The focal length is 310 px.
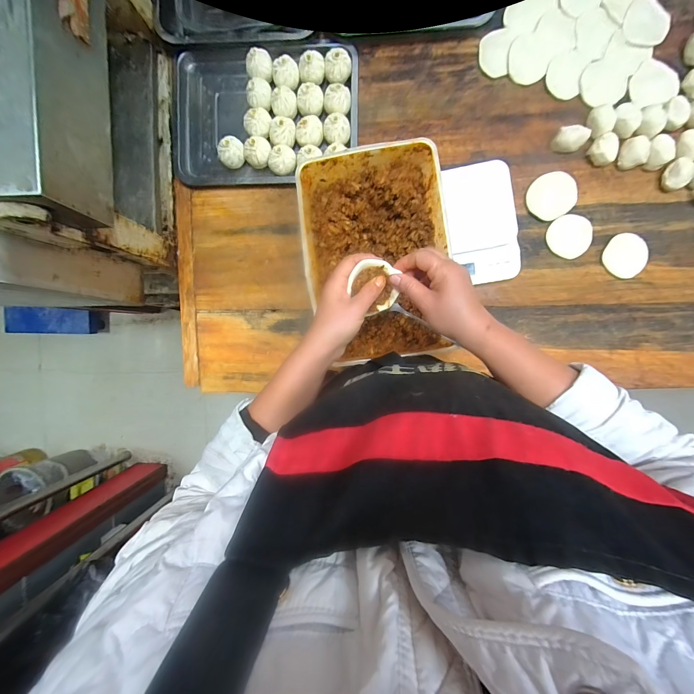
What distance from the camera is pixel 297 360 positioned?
13.33 inches

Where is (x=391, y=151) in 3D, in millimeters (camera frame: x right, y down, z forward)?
(70, -305, 487)

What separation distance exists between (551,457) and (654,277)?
618 millimetres

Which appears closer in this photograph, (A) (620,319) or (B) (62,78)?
(B) (62,78)

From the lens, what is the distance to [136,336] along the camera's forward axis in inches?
59.84

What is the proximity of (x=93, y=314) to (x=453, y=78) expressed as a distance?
1635mm

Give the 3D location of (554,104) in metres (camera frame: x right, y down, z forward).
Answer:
(0.374, -0.435, 0.561)

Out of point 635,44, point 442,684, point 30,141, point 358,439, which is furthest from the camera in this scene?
point 635,44

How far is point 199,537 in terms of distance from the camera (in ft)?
0.547

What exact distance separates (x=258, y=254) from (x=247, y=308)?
106 millimetres

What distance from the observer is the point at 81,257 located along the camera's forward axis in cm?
43.4

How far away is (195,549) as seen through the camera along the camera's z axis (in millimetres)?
163

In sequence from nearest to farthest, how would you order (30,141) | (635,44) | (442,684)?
(442,684)
(30,141)
(635,44)

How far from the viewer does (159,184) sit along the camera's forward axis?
0.581 metres

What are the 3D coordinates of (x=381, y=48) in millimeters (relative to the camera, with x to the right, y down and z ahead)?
(61, -529, 553)

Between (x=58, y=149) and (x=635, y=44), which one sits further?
(x=635, y=44)

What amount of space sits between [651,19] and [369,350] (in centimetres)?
75.1

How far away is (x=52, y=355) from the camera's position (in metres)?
1.507

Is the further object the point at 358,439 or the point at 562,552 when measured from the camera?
the point at 358,439

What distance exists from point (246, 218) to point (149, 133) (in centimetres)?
23.1

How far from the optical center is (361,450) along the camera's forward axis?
0.654ft

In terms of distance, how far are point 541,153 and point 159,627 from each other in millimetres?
764

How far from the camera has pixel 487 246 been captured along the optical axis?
53.5 cm
